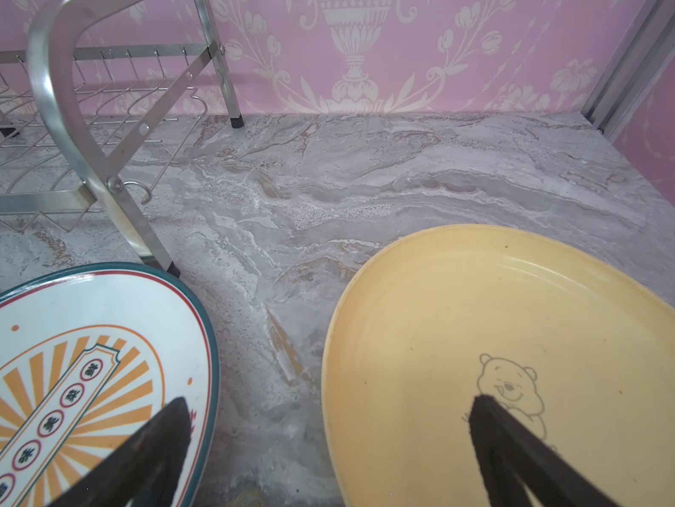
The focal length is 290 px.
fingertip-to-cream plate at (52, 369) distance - 19.7 cm
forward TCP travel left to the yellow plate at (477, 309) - 8.8 cm
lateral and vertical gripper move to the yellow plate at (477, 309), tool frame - 10.0 cm to the right, 3.0 cm down
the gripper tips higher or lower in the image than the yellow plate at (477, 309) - lower
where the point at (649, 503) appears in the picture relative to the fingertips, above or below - below
